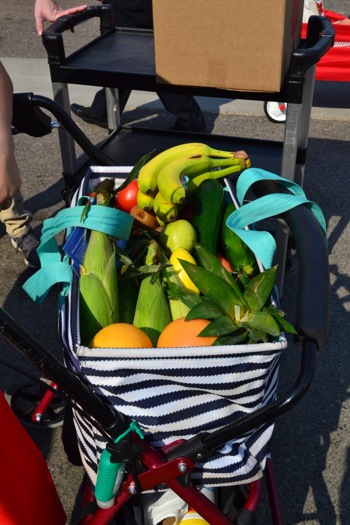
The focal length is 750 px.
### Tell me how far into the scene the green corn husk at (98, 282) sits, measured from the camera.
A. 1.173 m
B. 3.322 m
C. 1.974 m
A. 1.173 m

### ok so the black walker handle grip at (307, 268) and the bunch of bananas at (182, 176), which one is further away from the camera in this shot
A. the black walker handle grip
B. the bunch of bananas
B. the bunch of bananas

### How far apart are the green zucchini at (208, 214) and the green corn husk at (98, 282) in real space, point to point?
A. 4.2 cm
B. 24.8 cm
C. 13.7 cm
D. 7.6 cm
B. 24.8 cm

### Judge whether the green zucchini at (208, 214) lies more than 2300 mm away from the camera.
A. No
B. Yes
A. No

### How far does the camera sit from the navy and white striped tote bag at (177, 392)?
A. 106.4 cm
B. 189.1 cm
A. 106.4 cm

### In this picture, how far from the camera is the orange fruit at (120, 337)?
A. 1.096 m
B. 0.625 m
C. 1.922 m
A. 1.096 m

